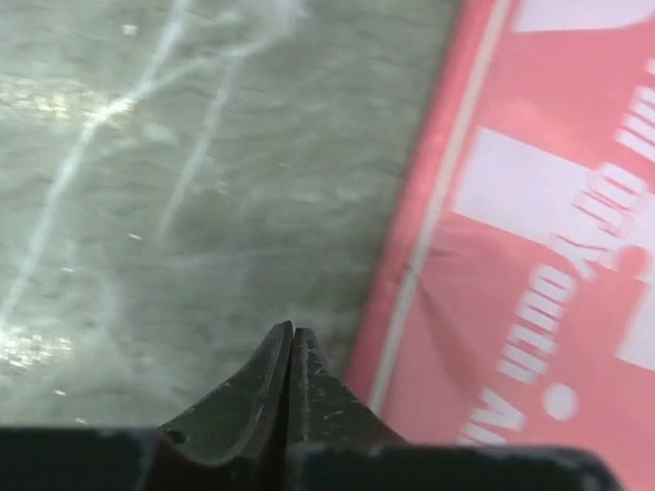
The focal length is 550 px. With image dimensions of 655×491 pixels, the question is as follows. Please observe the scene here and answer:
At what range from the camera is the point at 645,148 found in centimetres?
17.6

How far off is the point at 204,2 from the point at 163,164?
0.158ft

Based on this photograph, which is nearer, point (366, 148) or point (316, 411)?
point (316, 411)

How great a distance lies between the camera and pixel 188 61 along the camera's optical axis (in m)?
0.160

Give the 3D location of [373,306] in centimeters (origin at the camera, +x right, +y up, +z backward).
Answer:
(1.5, -2.0, -17.5)

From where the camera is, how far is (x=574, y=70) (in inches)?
6.81

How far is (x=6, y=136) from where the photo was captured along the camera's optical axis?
14.7 cm

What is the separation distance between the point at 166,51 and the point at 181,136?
2.4cm

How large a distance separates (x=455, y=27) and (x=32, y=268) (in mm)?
151

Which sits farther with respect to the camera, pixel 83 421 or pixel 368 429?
pixel 83 421

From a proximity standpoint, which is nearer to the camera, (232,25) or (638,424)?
(232,25)

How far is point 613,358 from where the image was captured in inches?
7.18

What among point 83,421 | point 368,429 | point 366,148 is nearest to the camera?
point 368,429

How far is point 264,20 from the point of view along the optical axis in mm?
166

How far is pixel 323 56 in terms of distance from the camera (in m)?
0.172

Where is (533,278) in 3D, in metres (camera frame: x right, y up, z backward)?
(0.066, -0.011, -0.177)

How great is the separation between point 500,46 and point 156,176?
0.366 ft

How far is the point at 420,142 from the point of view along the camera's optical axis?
18.0cm

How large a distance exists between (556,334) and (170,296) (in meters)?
0.124

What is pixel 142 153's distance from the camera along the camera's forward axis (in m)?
0.158

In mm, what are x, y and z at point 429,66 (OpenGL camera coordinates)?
(34, 59, -184)

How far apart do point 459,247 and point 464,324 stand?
0.080ft

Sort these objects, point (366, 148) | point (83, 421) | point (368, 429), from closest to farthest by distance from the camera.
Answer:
1. point (368, 429)
2. point (83, 421)
3. point (366, 148)
